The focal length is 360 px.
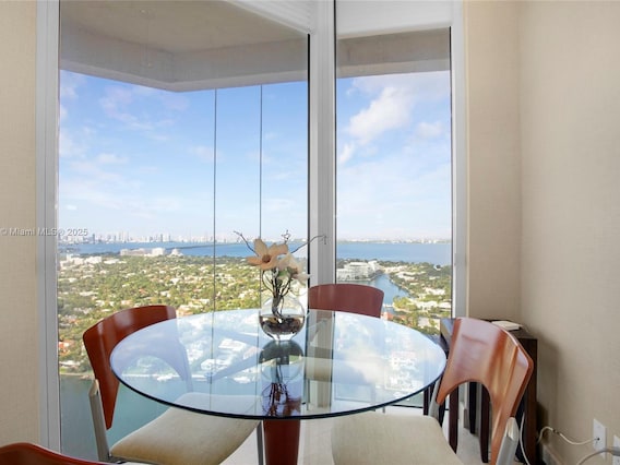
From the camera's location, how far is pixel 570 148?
177 cm

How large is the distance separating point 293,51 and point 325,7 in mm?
391

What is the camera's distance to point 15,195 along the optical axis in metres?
1.63

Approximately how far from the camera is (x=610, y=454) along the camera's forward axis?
148 cm

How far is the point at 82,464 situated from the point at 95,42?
2.15m

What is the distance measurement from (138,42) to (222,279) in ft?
5.08

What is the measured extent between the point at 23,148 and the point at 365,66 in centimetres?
219

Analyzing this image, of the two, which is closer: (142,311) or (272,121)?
(142,311)

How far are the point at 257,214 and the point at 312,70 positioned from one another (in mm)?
1137

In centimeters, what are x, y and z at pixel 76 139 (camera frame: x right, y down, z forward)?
(-124, -50, 186)

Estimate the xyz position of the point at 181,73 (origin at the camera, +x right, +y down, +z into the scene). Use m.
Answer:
(-0.81, -1.01, 2.24)

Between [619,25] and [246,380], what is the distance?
193 cm

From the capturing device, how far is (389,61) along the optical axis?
8.61ft

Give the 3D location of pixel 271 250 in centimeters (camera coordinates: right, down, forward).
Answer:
(-15, 7, 139)

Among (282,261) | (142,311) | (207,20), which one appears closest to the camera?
(282,261)

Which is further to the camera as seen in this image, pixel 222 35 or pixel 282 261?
pixel 222 35

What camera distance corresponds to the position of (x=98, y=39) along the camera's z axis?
1924 millimetres

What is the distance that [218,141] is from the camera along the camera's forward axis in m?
2.38

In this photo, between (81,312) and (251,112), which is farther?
(251,112)

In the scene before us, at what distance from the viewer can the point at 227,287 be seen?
248 centimetres

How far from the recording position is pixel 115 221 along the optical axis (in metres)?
1.98

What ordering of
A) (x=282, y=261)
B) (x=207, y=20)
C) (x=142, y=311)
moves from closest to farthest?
(x=282, y=261)
(x=142, y=311)
(x=207, y=20)

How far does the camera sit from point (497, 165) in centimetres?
235
